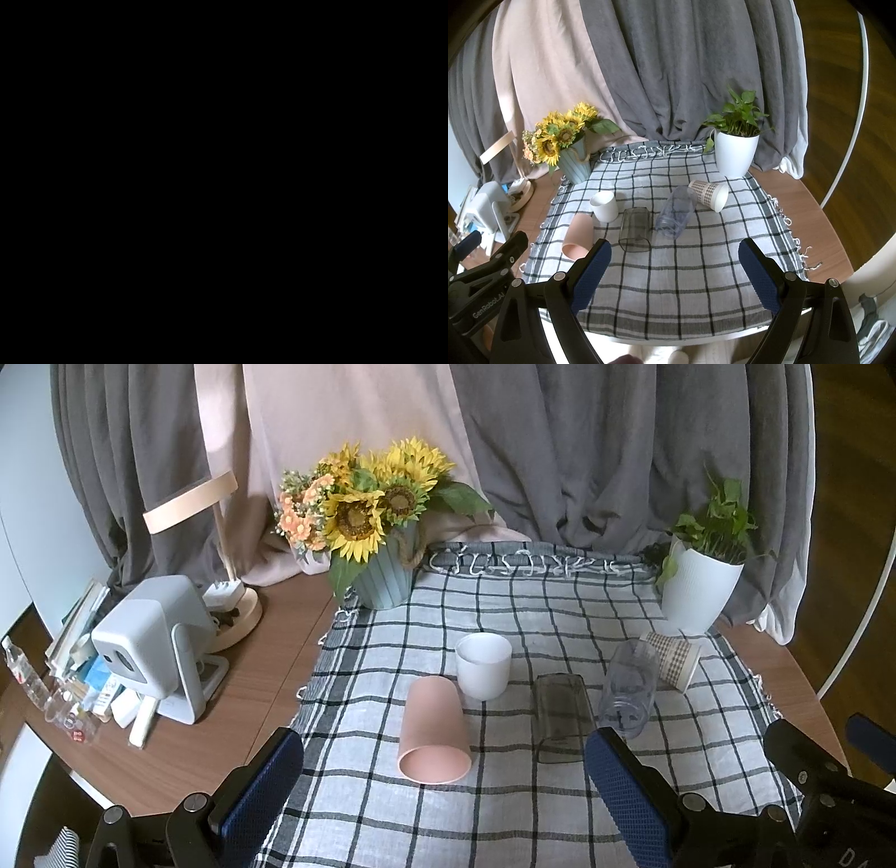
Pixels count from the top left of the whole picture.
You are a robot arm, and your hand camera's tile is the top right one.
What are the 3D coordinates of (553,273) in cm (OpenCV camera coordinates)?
(-29.8, 19.9, 31.2)

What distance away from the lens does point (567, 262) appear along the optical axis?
1.114 ft

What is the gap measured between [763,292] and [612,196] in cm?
39.7

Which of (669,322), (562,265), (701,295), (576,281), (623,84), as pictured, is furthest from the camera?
(623,84)

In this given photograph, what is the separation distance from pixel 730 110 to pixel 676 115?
0.22m

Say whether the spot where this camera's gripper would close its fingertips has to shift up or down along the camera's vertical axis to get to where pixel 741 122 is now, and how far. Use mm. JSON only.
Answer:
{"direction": "up", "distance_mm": 244}

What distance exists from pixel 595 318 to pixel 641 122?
24.12 inches

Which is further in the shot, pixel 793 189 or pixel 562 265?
pixel 793 189

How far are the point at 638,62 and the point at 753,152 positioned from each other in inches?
17.87

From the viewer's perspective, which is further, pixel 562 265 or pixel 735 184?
pixel 735 184

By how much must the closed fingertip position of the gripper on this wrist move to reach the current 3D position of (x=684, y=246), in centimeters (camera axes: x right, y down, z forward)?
(2.2, 8.4, 24.0)

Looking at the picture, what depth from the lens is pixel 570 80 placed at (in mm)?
421

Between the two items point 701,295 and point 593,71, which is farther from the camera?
point 593,71

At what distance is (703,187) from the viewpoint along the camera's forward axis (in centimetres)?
42.6

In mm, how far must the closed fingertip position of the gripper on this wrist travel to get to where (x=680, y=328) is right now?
232

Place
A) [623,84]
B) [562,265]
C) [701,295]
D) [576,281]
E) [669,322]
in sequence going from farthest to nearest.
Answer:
[623,84] > [562,265] > [701,295] > [669,322] > [576,281]

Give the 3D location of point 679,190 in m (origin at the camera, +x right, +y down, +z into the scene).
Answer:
(0.012, -0.004, 0.478)

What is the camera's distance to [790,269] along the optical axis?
0.949 ft

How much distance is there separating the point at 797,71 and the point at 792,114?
0.477 feet

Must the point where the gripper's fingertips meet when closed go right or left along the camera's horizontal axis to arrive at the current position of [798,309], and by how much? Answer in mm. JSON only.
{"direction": "right", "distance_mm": 49}

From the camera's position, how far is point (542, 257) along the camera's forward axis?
34.2 cm

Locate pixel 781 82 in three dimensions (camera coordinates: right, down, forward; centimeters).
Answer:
(30.4, -31.2, 34.3)

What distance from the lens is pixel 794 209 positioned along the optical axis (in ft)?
1.38

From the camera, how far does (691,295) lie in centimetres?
28.5

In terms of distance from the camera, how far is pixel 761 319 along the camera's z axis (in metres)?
0.23

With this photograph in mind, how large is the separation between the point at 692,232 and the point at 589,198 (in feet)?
1.11

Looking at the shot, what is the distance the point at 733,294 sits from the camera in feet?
0.91
